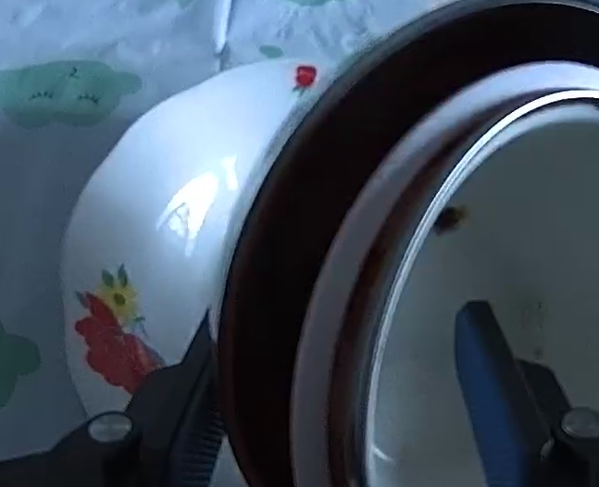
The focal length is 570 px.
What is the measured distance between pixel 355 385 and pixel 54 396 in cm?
13.5

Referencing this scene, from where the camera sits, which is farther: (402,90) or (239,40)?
(239,40)

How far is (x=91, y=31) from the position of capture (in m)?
0.251

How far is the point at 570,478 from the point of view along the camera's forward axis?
0.230ft

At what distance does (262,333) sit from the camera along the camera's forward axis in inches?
3.37

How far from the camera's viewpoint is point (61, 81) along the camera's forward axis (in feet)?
0.756

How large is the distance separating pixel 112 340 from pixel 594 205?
12.7 centimetres

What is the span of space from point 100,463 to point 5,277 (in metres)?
0.135

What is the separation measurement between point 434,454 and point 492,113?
0.265 ft

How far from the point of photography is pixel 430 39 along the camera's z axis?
87mm

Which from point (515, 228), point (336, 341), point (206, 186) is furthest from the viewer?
point (206, 186)

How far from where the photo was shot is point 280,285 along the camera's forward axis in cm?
8.5

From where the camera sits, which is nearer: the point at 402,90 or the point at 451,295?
the point at 402,90

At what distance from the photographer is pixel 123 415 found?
84 mm

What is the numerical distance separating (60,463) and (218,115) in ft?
0.452

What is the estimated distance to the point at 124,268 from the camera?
6.24 inches

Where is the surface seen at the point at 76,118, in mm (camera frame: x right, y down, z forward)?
(-95, -50, 222)

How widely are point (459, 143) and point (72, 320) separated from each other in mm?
109

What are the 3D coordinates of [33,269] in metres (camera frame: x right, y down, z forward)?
(-0.096, 0.012, 0.189)

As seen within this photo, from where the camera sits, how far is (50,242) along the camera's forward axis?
19.5cm

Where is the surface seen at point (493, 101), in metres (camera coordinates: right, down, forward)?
(0.031, -0.022, 0.084)

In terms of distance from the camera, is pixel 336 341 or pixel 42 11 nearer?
pixel 336 341

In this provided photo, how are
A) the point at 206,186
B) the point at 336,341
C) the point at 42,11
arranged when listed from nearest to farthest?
the point at 336,341 < the point at 206,186 < the point at 42,11
